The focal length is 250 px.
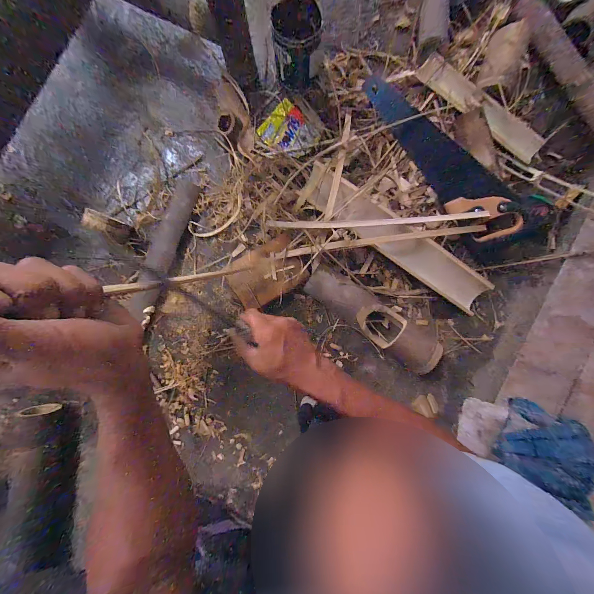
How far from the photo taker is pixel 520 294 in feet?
1.798

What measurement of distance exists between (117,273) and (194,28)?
539 millimetres

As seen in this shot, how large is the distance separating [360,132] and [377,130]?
0.123ft

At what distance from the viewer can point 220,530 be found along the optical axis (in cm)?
52.0

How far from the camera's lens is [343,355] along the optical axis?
0.563 meters

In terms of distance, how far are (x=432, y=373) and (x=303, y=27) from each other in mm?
763

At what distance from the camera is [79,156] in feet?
1.734

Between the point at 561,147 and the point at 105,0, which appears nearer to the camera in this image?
the point at 105,0

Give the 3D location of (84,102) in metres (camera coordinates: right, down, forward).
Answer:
(-0.439, -0.402, 0.521)

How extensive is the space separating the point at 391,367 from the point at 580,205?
20.90 inches

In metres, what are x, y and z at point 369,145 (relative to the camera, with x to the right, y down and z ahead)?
(0.159, -0.335, 0.557)

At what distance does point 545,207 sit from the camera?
519 mm

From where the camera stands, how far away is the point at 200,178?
578mm

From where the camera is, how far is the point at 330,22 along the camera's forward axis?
579mm

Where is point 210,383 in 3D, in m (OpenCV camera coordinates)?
(-0.194, 0.193, 0.566)

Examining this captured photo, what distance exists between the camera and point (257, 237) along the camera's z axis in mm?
557

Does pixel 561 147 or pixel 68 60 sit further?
pixel 561 147

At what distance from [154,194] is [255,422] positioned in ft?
1.814

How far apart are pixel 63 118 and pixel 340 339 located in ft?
2.390

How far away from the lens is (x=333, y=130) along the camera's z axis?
0.555m
